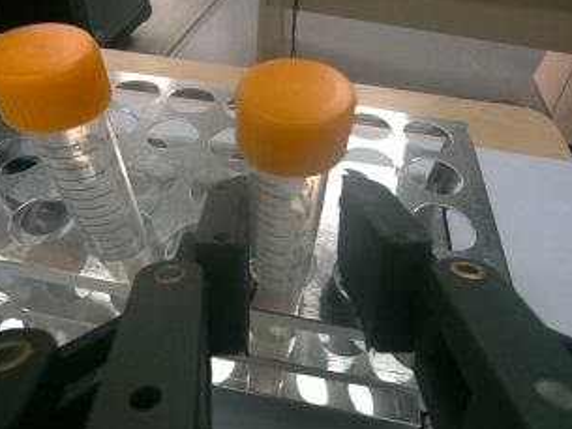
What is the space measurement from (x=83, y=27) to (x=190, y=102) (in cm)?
146.2

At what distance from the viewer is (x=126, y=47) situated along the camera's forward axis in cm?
174.3

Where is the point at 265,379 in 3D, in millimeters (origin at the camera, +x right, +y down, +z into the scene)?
(-8, 59, 145)

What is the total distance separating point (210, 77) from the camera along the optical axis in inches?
13.99

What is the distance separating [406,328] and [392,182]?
0.197ft

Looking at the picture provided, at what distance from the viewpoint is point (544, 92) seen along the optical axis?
68.55 inches

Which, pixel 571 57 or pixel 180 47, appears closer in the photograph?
pixel 571 57

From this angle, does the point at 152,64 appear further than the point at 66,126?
Yes

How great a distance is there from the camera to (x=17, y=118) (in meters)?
0.07

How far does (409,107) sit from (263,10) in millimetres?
1208

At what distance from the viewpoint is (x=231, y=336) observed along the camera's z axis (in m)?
0.08

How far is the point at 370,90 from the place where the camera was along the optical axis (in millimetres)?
364

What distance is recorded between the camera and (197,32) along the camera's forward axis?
1945 mm

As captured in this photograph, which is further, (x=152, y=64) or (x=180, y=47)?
(x=180, y=47)

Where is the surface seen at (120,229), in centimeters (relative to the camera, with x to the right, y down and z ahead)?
(-4.2, 0.4, 10.2)

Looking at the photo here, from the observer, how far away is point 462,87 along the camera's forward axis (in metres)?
1.78

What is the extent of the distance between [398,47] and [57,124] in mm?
2155
